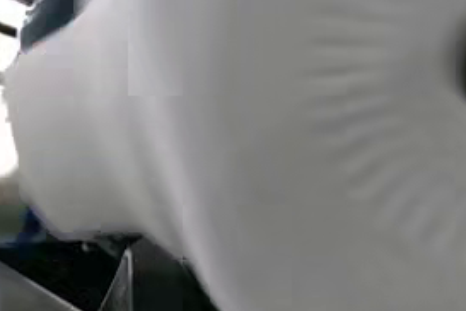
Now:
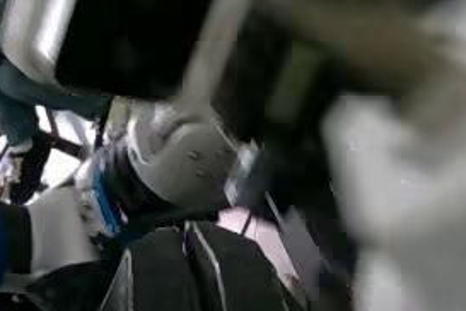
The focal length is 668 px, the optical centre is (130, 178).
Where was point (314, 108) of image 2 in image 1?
out of view
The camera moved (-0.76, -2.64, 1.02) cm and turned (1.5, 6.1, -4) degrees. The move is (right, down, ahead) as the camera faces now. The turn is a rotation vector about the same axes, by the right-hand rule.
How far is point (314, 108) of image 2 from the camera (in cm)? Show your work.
Same point in image 1: out of view, so can't triangulate
Depth ≈ 15.9 cm
